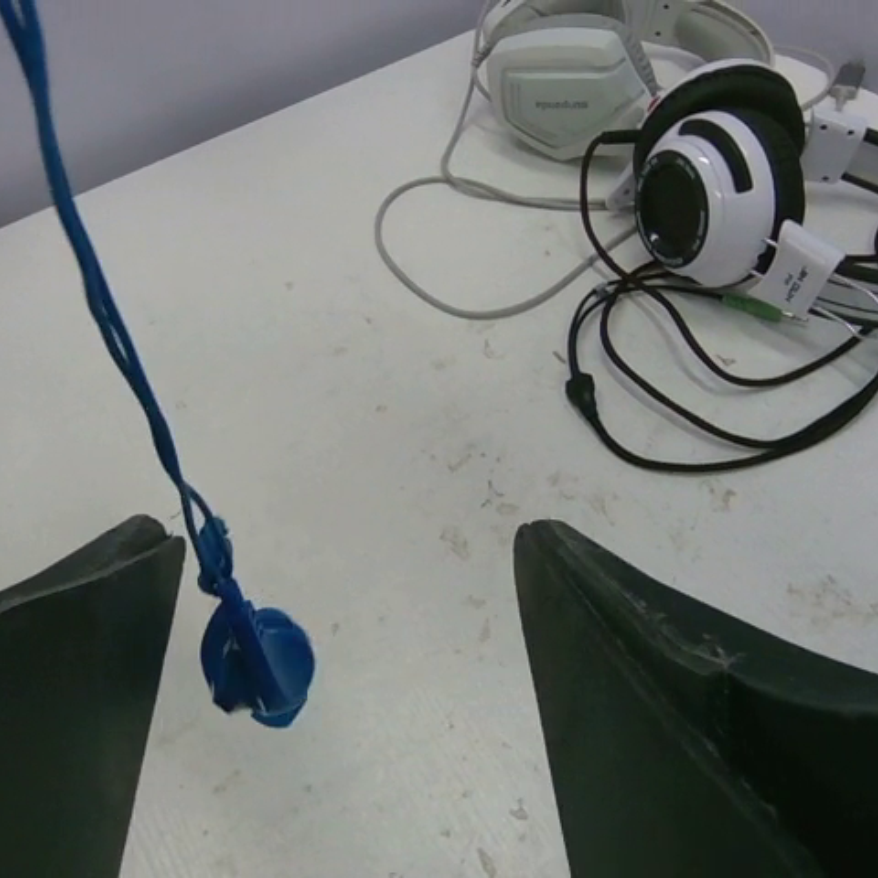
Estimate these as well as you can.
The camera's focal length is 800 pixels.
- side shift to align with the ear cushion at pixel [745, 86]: right by 9 inches
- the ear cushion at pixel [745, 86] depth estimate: 18 inches
